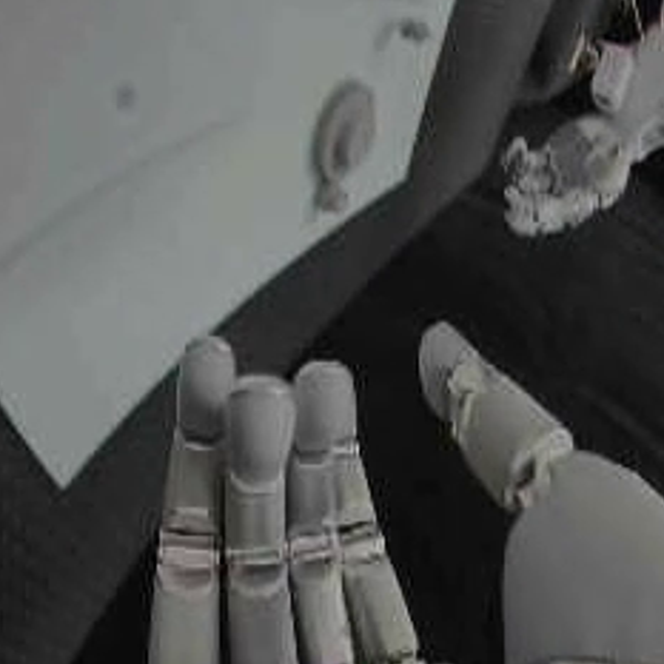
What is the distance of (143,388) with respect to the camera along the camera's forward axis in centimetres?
22.1

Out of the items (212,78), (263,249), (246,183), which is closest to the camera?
(212,78)

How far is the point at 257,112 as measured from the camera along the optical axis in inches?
8.00

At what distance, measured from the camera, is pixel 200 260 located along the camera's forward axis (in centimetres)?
22.1

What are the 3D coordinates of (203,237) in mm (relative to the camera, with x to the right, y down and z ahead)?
(-72, -44, 214)

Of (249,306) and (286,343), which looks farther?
(286,343)

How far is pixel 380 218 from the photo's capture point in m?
0.43

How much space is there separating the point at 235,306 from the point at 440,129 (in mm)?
320

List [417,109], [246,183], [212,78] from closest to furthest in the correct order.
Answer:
[212,78] → [246,183] → [417,109]

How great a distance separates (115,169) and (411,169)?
35.3 centimetres

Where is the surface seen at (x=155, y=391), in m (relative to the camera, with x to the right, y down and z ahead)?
(-0.116, 0.026, 0.241)

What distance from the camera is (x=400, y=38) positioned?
0.27m

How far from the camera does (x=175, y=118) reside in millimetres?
160

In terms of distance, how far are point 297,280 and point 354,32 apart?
0.17m

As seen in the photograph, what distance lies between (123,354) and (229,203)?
0.285 feet

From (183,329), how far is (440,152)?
0.39 metres

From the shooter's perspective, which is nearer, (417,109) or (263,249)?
(263,249)

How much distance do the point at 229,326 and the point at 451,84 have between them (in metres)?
0.32

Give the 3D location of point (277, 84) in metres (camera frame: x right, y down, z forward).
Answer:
(-0.034, -0.111, 0.204)

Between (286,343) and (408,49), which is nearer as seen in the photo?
(408,49)

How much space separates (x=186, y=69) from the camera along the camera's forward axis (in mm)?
153

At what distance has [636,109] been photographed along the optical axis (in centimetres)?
32.7

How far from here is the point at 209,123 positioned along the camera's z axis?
0.587 ft
